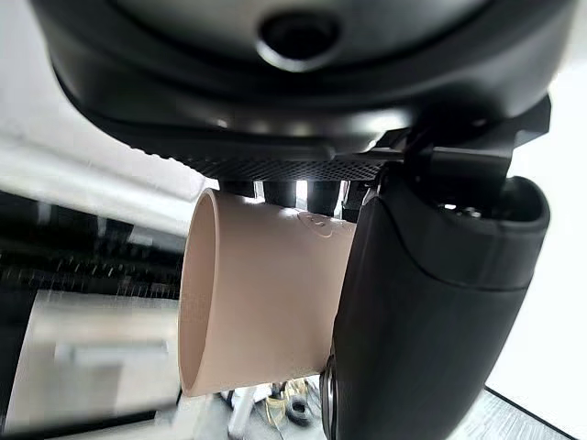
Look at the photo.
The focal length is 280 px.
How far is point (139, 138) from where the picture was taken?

2.4 inches.

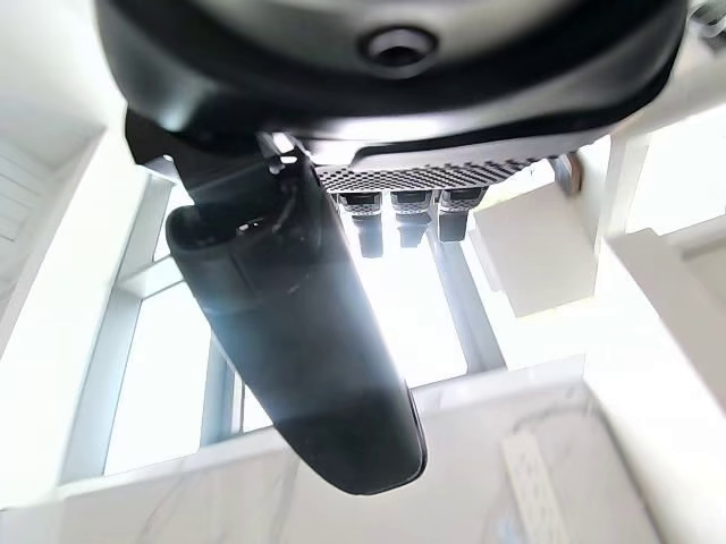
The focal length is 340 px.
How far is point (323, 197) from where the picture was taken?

2.6 inches.

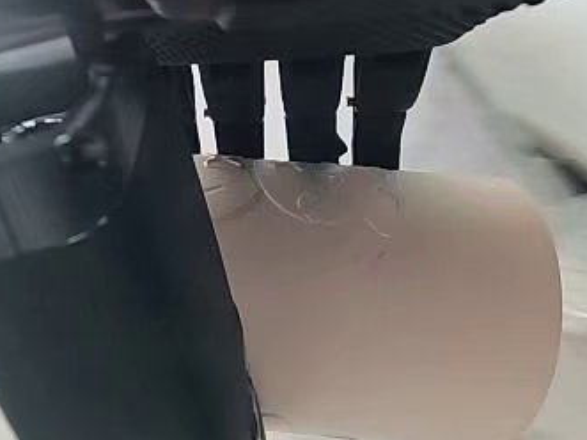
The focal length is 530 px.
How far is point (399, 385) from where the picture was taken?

4.8 inches.

